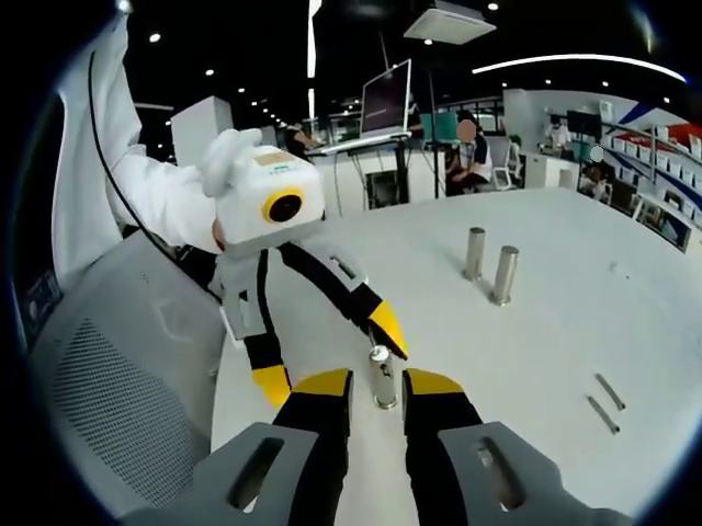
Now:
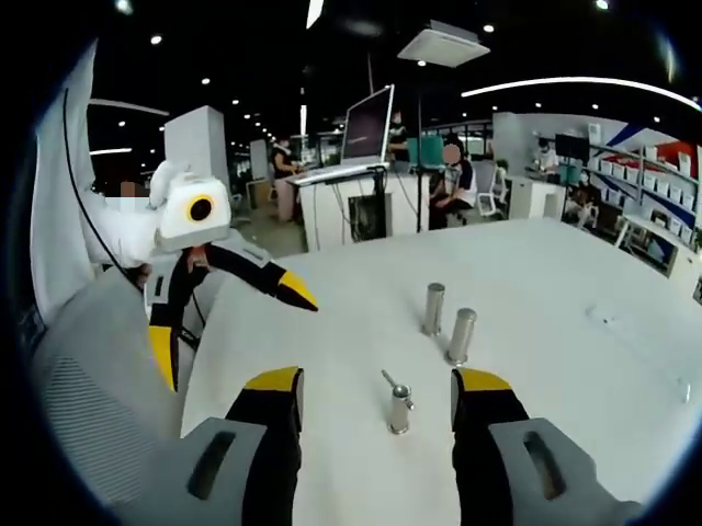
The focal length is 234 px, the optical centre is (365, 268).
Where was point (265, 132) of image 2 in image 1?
[274, 117]
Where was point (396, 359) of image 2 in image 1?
[443, 303]
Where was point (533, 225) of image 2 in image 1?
[553, 193]
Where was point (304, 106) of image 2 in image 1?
[312, 90]
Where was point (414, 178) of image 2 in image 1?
[429, 153]
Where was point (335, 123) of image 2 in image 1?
[344, 104]
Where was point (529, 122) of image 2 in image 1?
[540, 98]
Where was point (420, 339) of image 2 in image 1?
[463, 284]
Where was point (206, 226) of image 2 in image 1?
moved
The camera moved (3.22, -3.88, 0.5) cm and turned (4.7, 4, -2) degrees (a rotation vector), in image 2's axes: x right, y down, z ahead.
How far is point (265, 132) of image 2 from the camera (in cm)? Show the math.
Match in image 1: (274, 117)
Lens distortion: too large to triangulate
Depth by eye ~ 413.1 cm
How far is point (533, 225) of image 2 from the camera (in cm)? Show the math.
Match in image 1: (553, 193)
Lens distortion: too large to triangulate
Depth by eye ~ 66.6 cm
